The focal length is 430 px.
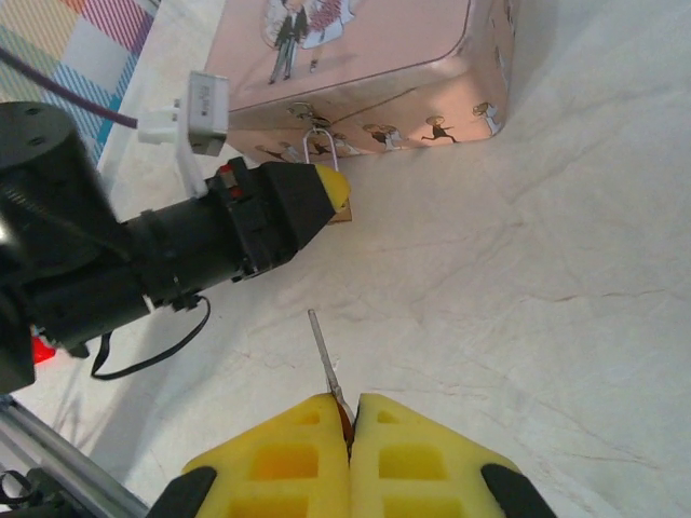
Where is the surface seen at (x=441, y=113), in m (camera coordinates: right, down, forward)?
(0.065, -0.095, 0.273)

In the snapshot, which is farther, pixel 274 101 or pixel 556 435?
pixel 274 101

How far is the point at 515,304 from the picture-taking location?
10.01 inches

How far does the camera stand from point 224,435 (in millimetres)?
349

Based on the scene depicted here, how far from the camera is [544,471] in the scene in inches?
8.72

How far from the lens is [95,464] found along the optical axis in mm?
430

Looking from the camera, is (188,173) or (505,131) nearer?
(188,173)

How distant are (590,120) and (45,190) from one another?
29.6 cm

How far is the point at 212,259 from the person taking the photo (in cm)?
24.8

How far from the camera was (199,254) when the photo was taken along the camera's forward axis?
0.799 feet

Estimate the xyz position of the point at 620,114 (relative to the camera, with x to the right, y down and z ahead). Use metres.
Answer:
(0.169, -0.088, 0.253)

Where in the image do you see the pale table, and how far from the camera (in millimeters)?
(563, 281), 244 millimeters

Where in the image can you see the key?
[323, 352]

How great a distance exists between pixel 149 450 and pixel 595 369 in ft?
1.236

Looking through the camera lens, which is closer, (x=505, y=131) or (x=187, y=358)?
(x=505, y=131)

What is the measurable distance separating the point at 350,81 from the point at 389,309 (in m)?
0.152

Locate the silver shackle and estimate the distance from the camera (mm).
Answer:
(322, 146), 344 mm

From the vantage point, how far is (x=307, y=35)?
0.961ft

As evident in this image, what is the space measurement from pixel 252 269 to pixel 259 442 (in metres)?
0.180

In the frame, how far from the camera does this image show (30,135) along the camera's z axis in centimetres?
17.3
